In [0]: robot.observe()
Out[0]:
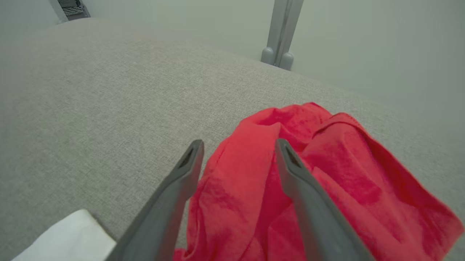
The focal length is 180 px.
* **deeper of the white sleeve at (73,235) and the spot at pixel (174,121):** spot at pixel (174,121)
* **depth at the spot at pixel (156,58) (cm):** 28.4
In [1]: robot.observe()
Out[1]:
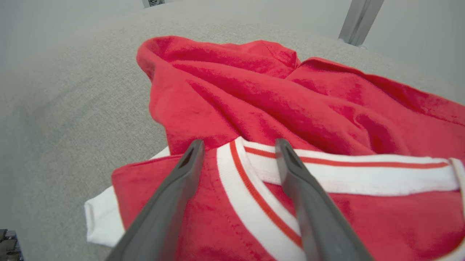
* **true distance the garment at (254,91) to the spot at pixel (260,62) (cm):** 6.1
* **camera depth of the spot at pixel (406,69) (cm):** 24.5
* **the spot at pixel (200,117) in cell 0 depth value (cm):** 20.6
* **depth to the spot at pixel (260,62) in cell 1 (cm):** 18.1
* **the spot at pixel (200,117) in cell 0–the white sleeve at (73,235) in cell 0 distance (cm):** 14.7
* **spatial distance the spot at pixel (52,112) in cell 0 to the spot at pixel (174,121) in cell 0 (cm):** 14.4
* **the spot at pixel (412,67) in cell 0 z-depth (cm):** 44.8
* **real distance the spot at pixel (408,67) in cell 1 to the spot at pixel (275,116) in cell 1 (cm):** 26.6
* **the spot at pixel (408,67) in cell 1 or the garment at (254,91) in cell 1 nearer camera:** garment at (254,91) in cell 1
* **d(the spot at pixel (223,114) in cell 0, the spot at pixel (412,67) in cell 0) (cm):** 55.5
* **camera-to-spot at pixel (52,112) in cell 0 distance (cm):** 20.1
